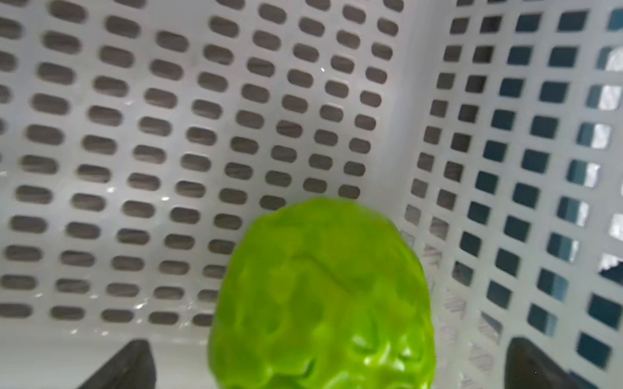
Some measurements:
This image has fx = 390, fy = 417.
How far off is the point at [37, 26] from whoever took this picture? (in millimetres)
From the viewpoint of this photo, the point at [37, 26] is 117 millimeters away.

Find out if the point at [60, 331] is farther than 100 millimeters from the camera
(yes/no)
yes

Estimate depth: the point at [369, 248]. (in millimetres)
The distance between the camera and the point at [369, 248] comes out to 110 millimeters.

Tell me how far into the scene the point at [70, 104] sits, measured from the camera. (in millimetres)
The camera sees the point at [70, 104] at a depth of 126 millimeters.

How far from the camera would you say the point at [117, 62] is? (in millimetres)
The point at [117, 62] sits 126 millimeters from the camera.

